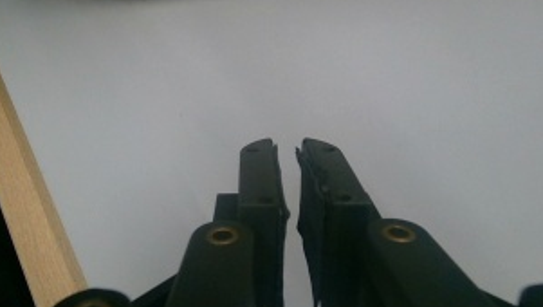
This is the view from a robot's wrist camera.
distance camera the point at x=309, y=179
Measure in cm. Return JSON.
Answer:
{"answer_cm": 8.9}
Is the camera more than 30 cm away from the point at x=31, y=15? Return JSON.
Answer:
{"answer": false}
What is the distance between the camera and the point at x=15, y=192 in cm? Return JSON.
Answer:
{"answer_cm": 17.0}
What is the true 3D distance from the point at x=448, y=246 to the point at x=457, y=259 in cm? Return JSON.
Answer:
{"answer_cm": 0.6}
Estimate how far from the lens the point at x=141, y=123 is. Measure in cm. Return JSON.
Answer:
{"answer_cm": 17.1}
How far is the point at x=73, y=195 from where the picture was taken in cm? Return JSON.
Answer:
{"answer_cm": 15.6}
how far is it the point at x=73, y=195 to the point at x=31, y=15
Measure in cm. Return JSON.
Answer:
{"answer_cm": 10.3}
